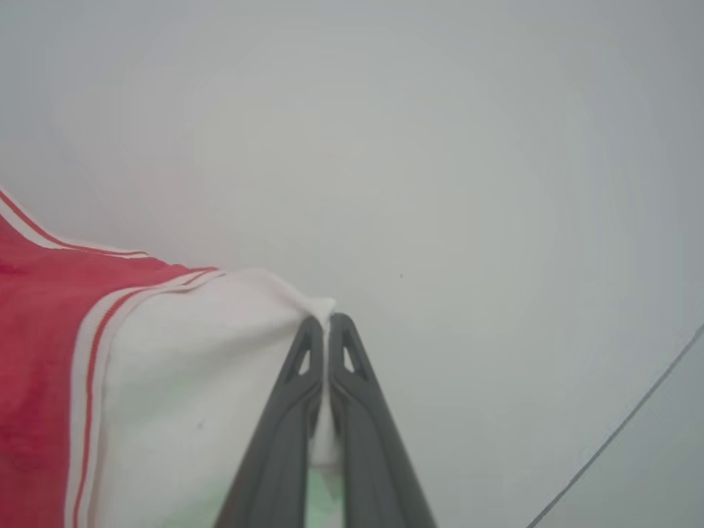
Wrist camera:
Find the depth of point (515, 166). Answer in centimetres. Approximately 36.2 cm.
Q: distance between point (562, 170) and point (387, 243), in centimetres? 18.4 cm
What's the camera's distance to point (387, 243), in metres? Its depth is about 0.357 m.
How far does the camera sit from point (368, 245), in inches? About 14.0 in.
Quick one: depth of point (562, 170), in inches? Its depth is about 14.4 in.
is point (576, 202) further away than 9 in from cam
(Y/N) Y
